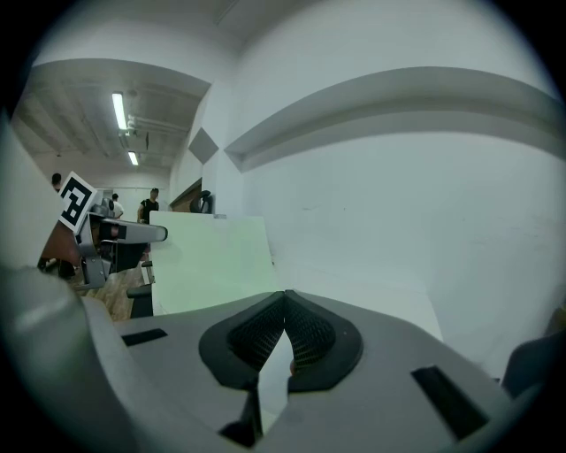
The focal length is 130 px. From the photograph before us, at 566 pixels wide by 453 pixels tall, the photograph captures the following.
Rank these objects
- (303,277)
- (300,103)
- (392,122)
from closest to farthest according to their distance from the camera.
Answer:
(392,122)
(300,103)
(303,277)

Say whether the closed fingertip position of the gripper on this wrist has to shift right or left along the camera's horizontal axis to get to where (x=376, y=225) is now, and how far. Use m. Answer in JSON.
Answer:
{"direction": "right", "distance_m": 0.333}

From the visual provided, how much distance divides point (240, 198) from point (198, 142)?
0.567m

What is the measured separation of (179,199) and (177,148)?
1733 millimetres

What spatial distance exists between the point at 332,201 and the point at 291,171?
0.271 metres

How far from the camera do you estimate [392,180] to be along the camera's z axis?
0.371m

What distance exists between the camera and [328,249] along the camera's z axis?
547mm

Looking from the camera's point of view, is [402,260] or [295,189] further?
[295,189]

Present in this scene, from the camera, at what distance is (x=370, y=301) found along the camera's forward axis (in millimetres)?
426

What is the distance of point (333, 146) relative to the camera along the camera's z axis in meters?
0.495

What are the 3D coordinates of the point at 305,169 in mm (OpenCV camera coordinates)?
(101, -267, 596)

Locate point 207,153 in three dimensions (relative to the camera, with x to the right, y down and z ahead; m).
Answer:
(-0.607, -0.578, 0.903)

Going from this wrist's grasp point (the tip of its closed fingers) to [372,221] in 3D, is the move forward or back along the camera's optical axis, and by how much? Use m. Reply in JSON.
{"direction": "forward", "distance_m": 0.321}

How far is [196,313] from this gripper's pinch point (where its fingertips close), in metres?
0.063

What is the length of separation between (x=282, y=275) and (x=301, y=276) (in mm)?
128

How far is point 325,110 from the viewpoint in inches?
17.76

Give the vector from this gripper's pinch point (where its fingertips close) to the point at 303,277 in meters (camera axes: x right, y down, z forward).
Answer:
(0.104, 0.198, 0.526)

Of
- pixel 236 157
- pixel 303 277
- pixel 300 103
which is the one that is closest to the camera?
pixel 300 103

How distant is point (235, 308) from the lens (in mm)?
71

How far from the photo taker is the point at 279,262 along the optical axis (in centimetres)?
73.6

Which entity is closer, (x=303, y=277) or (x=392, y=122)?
(x=392, y=122)

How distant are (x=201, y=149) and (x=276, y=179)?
731 mm

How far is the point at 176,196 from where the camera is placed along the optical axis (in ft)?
8.883

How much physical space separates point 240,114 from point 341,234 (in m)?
0.892

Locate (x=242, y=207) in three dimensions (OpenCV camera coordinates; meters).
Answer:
(-0.302, -0.139, 0.953)

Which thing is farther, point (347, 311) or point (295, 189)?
point (295, 189)

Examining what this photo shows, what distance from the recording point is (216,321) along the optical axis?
0.180 feet
